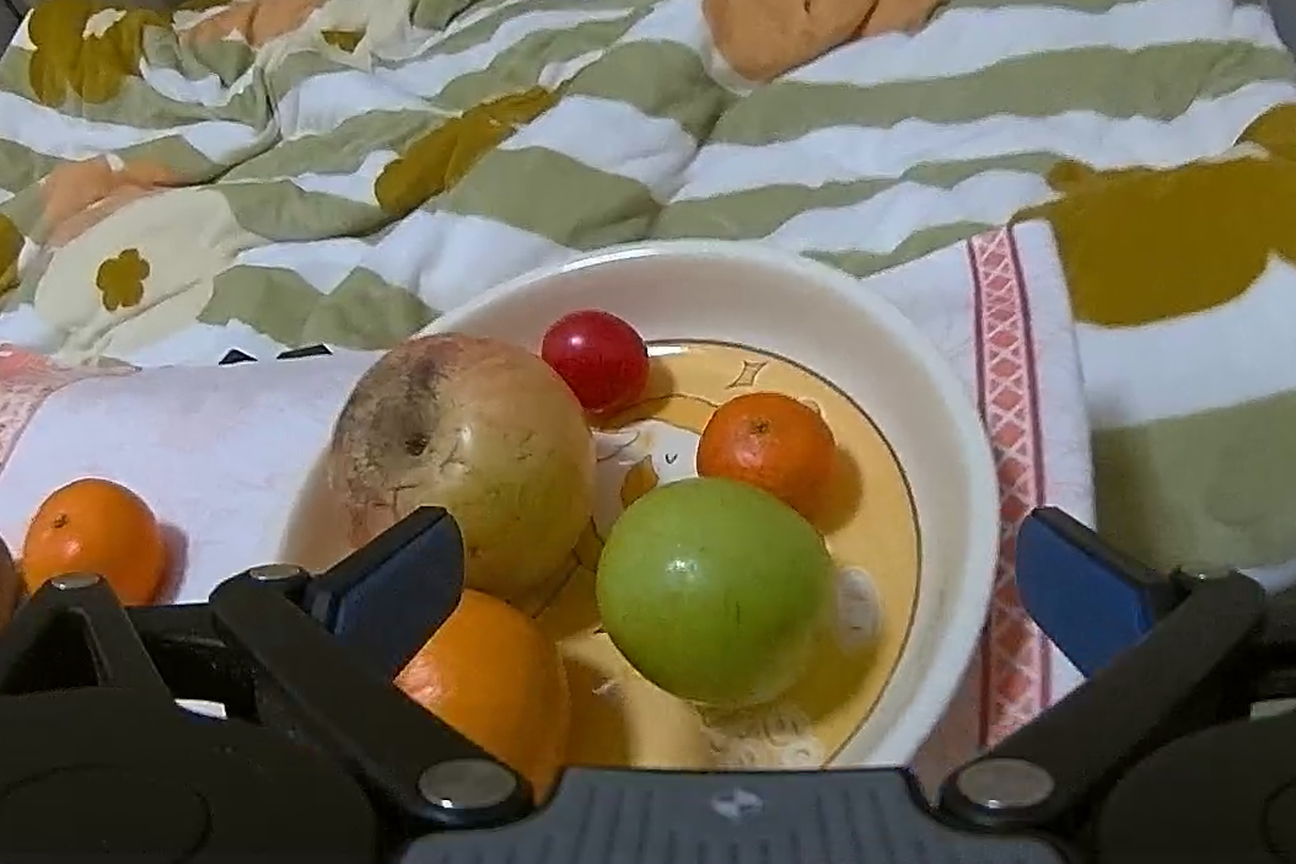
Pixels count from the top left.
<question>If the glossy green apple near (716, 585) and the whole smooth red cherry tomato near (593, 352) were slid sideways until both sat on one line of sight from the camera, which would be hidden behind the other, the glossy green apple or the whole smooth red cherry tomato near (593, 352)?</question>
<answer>the whole smooth red cherry tomato</answer>
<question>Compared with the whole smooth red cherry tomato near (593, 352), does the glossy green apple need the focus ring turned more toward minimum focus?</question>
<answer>yes</answer>
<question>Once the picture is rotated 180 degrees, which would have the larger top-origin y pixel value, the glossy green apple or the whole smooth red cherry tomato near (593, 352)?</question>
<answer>the whole smooth red cherry tomato</answer>
